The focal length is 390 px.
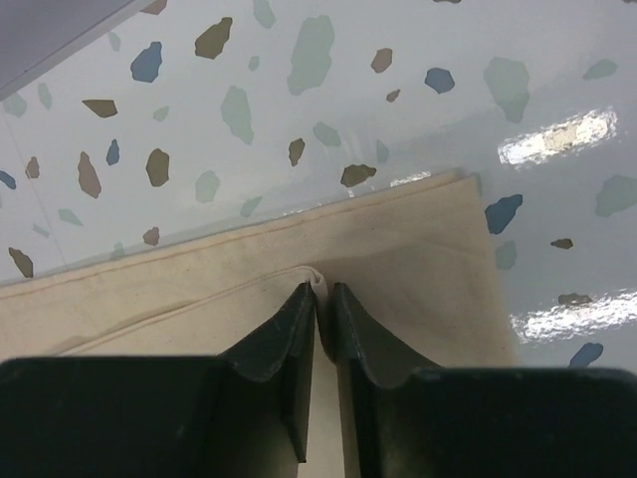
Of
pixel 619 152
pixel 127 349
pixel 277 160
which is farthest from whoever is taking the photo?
pixel 127 349

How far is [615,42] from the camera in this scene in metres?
0.117

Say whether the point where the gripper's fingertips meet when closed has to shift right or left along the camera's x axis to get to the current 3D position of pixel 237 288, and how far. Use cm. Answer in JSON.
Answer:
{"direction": "left", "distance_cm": 3.6}

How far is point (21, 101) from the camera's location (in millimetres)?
185

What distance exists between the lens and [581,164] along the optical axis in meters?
0.125

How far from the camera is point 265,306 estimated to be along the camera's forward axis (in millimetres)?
162

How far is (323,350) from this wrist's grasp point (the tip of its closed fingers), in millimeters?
26

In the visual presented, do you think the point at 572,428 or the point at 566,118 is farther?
the point at 566,118

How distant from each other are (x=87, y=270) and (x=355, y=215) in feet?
0.445

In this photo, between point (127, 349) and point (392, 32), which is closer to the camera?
point (392, 32)

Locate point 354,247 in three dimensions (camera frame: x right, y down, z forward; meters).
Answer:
(0.011, 0.001, 0.148)

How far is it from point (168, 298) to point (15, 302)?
0.101 meters

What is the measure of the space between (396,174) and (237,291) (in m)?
0.080

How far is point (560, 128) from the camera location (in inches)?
4.90

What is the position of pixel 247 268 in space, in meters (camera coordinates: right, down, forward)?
(-0.033, 0.010, 0.162)

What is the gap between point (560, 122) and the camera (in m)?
0.124

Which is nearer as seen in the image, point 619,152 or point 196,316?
point 619,152

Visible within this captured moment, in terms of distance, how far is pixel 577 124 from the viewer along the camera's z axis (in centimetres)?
12.3

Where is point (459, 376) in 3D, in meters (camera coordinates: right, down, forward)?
(0.011, 0.011, 0.033)

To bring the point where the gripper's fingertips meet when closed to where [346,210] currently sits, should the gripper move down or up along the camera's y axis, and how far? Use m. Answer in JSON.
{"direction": "up", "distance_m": 0.031}

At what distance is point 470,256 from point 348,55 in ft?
0.273

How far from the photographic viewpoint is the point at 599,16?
0.382 ft

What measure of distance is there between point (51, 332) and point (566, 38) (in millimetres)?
257

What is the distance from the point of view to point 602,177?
0.406 feet

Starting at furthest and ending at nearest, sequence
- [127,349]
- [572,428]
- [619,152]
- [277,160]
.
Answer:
[127,349] → [277,160] → [619,152] → [572,428]

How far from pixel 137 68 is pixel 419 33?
116 mm

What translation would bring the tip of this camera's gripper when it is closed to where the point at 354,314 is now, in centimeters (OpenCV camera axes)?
(0.9, 0.1, -4.2)
